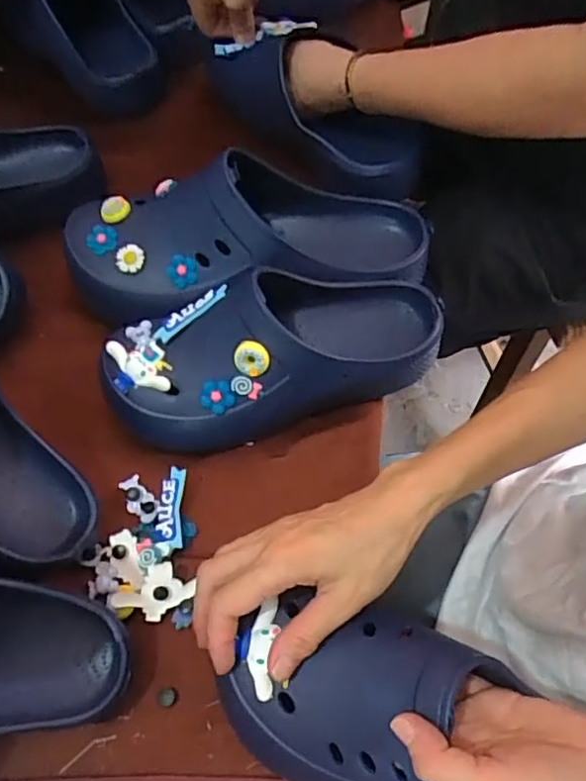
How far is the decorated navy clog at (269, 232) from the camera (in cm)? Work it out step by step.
Edges: (66, 256), (411, 206)
Actual size ≈ 29.1 cm
Size in the image = √((411 − 66)² + (256 − 206)²) = 349 px
Focal length ≈ 590 px
Distance from the camera = focal length × actual size / size in the image = 590 × 29.1 / 349 = 49.2 cm
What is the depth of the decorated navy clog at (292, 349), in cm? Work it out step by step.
Edges: (109, 404), (431, 295)
Actual size ≈ 25.9 cm
Size in the image = √((431 − 109)² + (404 − 295)²) = 340 px
Distance from the camera = focal length × actual size / size in the image = 590 × 25.9 / 340 = 44.9 cm
